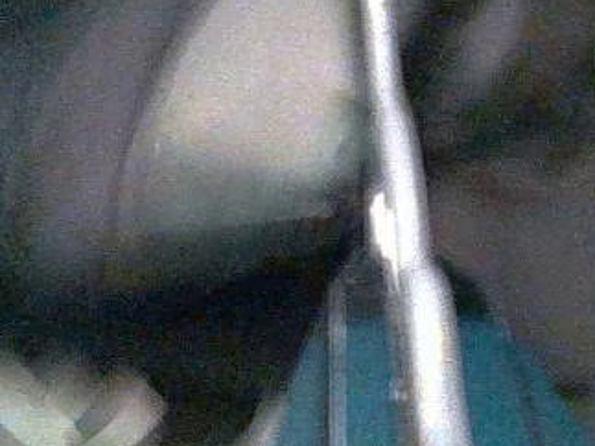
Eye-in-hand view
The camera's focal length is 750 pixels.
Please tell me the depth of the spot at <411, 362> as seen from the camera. 2.9 inches
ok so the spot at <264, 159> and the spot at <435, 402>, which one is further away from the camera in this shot The spot at <264, 159>
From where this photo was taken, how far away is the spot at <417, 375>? 2.9 inches
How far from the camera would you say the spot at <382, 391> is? 2.8 inches
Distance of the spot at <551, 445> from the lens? 2.7 inches
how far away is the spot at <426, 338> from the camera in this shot 2.9 inches
